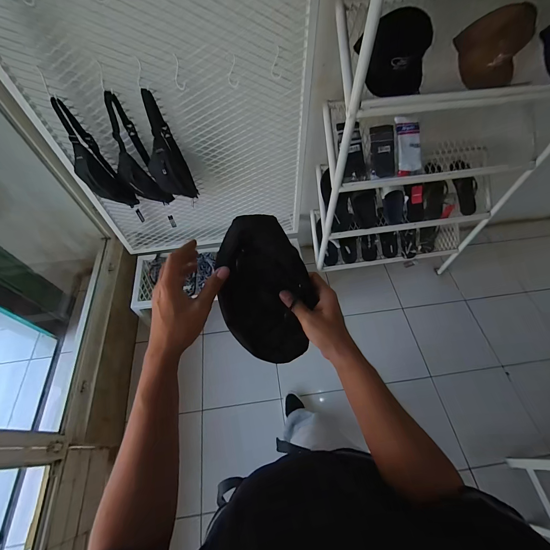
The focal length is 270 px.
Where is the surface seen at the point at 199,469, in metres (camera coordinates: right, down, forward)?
(-0.344, 0.886, 1.244)

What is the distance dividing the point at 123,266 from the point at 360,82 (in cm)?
139.2

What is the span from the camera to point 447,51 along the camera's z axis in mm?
818

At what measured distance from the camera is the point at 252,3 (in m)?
0.74

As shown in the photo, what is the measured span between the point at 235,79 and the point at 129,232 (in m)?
0.91

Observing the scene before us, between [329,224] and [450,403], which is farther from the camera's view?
[450,403]

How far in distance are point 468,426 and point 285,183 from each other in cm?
145.2

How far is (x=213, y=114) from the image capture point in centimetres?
100.3

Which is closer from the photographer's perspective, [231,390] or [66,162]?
[66,162]

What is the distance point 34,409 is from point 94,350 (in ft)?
1.83

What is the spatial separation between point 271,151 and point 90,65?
633 millimetres

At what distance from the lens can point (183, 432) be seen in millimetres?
1299

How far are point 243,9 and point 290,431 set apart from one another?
4.968ft

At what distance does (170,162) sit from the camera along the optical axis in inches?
41.67

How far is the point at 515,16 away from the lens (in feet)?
2.36

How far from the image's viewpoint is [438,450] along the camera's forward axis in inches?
14.55

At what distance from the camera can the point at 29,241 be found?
1.36 metres

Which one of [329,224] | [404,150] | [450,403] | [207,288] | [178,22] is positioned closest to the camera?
[207,288]

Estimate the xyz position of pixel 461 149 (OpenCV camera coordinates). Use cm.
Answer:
(71.1, -47.8, 104.4)

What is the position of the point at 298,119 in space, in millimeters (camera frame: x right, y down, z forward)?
(88, -584, 1027)

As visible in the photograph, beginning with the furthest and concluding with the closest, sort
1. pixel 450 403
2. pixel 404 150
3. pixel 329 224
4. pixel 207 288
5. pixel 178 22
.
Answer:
pixel 450 403 > pixel 329 224 > pixel 404 150 > pixel 178 22 > pixel 207 288

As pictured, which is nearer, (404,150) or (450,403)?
(404,150)

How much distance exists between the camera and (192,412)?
53.44 inches
